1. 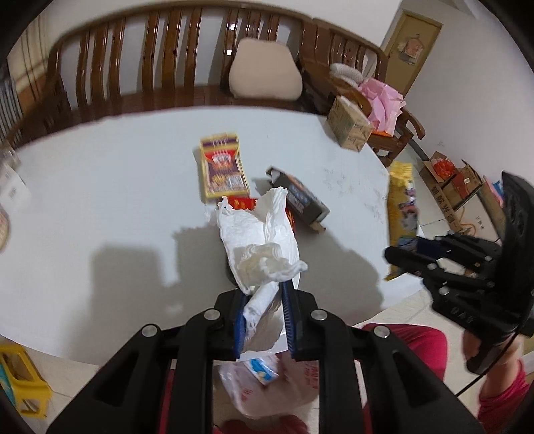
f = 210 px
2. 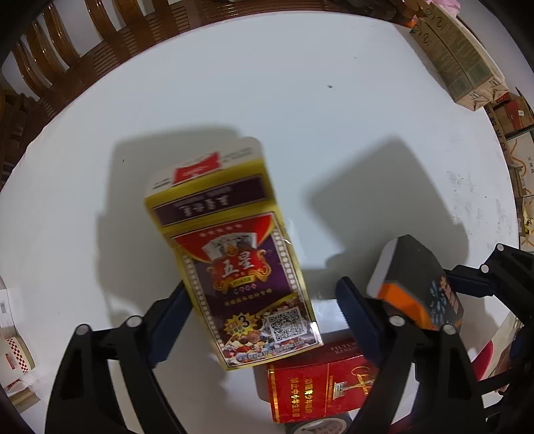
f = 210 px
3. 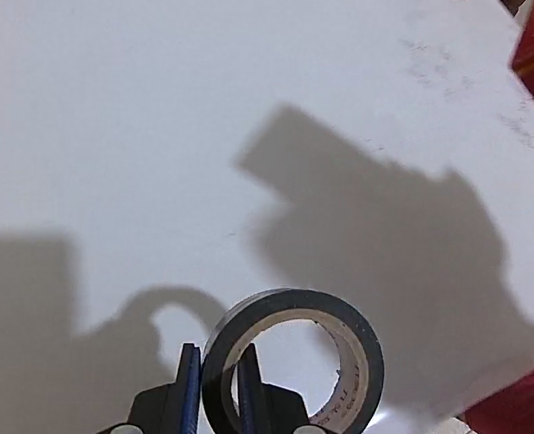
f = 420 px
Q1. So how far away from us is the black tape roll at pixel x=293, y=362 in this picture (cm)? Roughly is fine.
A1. 20 cm

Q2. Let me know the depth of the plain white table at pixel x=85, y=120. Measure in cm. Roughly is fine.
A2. 24 cm

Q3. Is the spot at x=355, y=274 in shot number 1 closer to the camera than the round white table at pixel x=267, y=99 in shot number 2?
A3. no

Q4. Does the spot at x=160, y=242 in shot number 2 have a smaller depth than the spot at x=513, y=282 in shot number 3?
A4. yes

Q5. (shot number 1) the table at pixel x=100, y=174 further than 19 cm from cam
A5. yes

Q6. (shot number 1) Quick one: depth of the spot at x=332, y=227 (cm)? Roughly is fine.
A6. 29 cm

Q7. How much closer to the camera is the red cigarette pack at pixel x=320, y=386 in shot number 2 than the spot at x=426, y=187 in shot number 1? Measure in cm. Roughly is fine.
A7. 146 cm

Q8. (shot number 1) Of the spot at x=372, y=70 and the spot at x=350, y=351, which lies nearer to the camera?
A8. the spot at x=350, y=351

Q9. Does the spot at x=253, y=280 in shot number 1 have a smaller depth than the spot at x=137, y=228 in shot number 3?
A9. yes

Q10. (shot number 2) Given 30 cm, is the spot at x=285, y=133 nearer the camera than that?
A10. yes

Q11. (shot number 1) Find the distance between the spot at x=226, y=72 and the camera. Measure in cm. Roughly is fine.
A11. 88 cm

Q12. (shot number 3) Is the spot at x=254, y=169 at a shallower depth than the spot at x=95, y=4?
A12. yes

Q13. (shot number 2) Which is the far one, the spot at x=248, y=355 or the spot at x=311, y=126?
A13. the spot at x=311, y=126

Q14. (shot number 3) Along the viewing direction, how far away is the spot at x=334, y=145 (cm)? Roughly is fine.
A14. 26 cm

